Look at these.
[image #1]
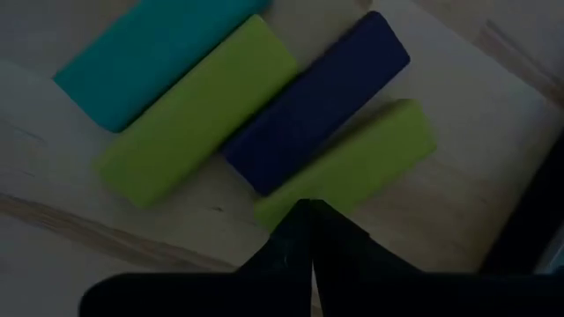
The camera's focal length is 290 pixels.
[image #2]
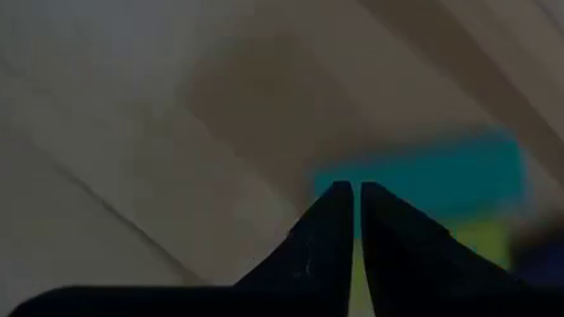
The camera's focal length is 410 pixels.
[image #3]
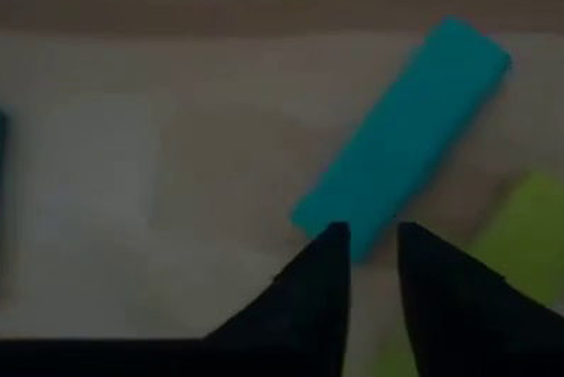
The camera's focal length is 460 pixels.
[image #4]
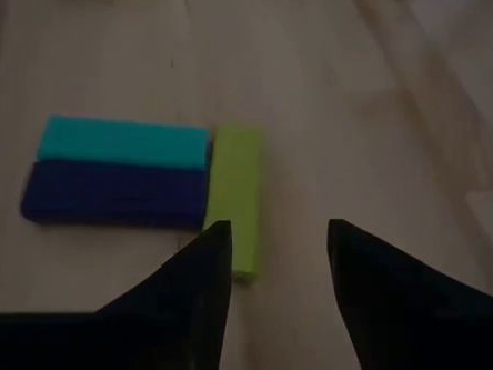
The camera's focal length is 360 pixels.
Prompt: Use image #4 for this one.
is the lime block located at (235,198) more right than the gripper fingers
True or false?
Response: false

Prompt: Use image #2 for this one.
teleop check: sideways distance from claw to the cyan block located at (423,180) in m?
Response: right: 0.03

